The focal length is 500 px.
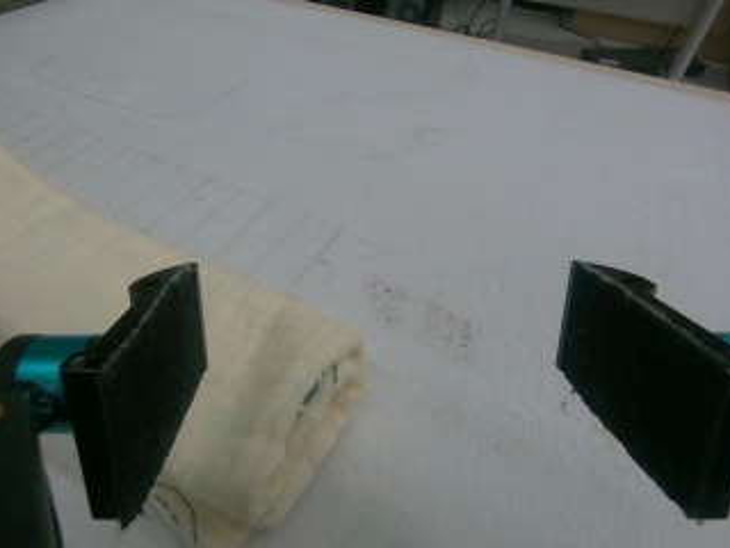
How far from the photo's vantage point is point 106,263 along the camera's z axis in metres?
0.18

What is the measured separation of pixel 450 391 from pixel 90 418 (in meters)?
0.13

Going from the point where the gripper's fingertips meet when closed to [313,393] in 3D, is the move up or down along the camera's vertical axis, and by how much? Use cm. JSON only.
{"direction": "down", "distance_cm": 2.6}

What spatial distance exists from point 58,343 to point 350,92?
0.971ft

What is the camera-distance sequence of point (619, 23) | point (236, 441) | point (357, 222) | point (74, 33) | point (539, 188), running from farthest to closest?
point (619, 23)
point (74, 33)
point (539, 188)
point (357, 222)
point (236, 441)

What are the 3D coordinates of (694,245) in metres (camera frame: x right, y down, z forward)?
(0.155, -0.013, 0.244)

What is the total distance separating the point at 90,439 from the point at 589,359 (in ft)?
0.28

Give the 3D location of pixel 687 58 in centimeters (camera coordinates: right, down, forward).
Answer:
(98.4, -66.0, 158.1)

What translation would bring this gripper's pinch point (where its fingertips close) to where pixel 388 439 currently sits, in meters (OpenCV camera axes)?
(0.007, 0.045, 0.049)

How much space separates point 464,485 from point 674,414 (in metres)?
0.09

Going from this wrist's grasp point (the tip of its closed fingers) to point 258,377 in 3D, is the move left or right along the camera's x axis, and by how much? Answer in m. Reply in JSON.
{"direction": "left", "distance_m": 0.034}

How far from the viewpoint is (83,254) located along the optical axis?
181 millimetres

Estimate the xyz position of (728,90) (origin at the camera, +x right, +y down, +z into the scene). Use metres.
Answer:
(1.336, -0.677, 1.916)

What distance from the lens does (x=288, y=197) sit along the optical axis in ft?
0.81

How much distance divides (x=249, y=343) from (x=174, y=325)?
0.08 m

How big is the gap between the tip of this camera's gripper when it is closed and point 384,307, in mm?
88

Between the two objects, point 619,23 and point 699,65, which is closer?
point 699,65

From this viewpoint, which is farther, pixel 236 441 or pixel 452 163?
pixel 452 163

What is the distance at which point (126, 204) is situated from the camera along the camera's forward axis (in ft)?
0.77

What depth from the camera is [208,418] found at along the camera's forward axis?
0.14 m

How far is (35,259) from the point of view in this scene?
0.580ft

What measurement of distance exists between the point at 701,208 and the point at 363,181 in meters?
0.17

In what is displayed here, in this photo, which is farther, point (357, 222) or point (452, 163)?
point (452, 163)

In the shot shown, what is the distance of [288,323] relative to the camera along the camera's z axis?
0.16m

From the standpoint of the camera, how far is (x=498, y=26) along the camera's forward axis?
172.9cm

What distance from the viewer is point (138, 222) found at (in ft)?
0.74

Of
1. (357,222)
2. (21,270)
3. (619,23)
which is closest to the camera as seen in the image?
(21,270)
